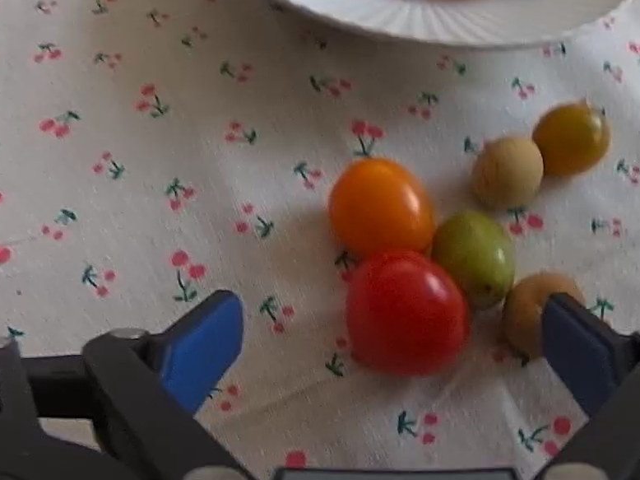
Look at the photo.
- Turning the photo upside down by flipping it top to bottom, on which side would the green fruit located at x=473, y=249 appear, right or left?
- Right
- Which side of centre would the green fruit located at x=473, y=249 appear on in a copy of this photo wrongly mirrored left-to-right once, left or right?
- Left
